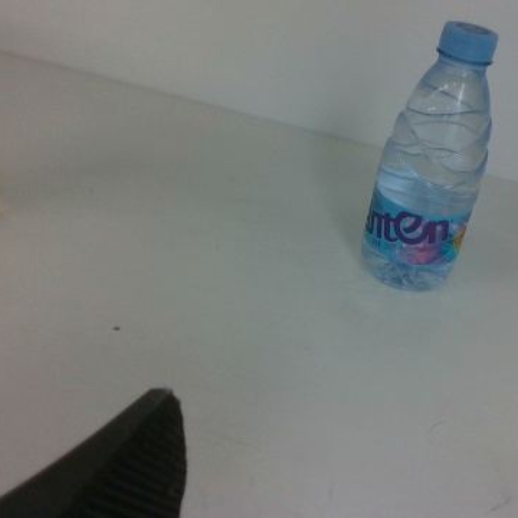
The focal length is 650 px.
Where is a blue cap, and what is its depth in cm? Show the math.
Pixel: (468, 45)
Opposite edges: (442, 35), (494, 50)
Span in the image = sqrt((494 - 442)^2 + (50 - 35)^2) = 54 px
Physical span ≈ 2.9 cm
Distance from the camera = focal length * physical span / span in the image = 650 * 2.9 / 54 = 34.9 cm
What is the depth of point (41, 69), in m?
0.64
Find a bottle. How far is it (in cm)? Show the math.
Pixel: (435, 151)
Opposite edges: (386, 143), (484, 170)
Span in the image = sqrt((484 - 386)^2 + (170 - 143)^2) = 102 px
Physical span ≈ 6.1 cm
Distance from the camera = focal length * physical span / span in the image = 650 * 6.1 / 102 = 38.9 cm
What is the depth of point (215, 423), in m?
0.31
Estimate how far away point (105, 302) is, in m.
0.37
